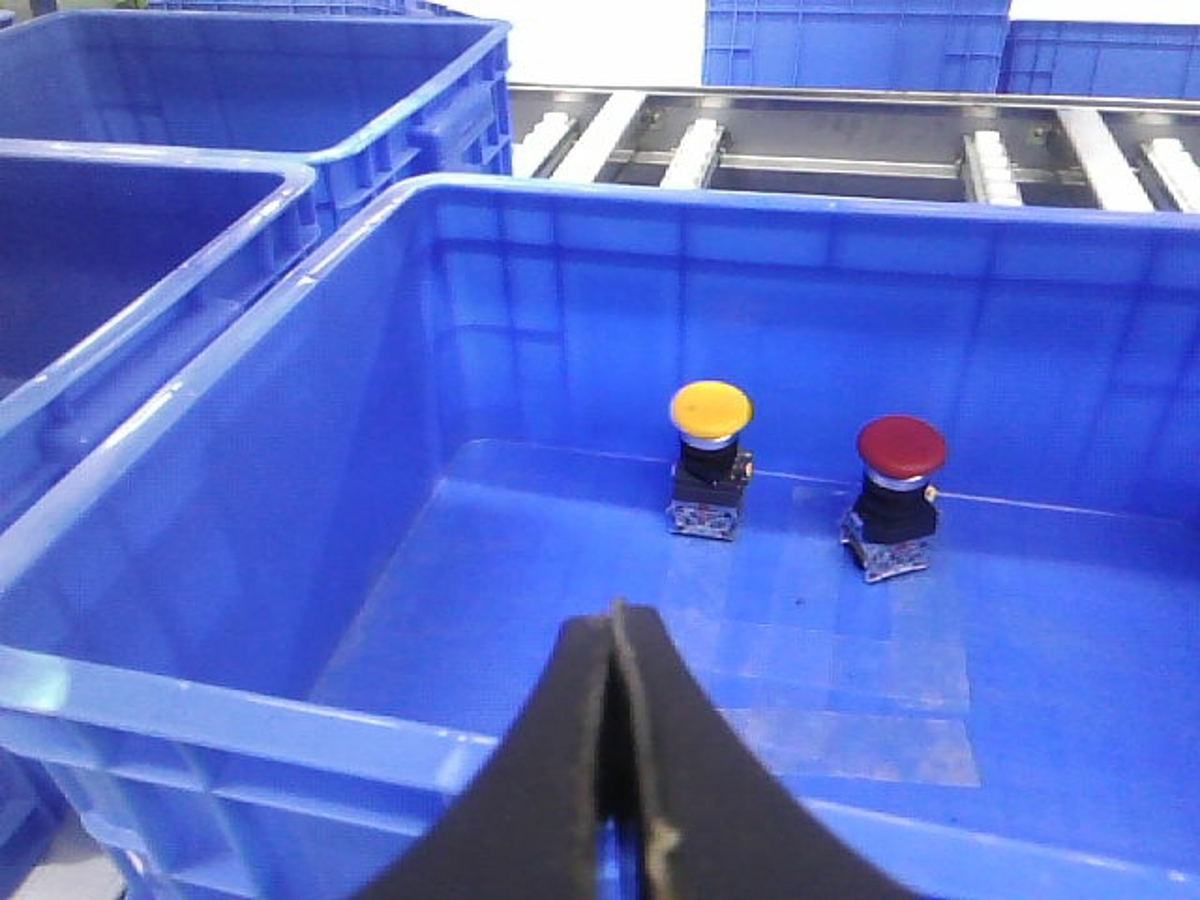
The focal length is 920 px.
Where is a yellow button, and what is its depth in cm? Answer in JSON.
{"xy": [709, 411], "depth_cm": 42.0}
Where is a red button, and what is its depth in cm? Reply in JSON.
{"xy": [897, 445], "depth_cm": 39.9}
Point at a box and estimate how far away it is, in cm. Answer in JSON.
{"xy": [269, 657], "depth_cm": 35.7}
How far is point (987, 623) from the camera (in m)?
0.41
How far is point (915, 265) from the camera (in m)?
0.41
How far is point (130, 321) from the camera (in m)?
0.33
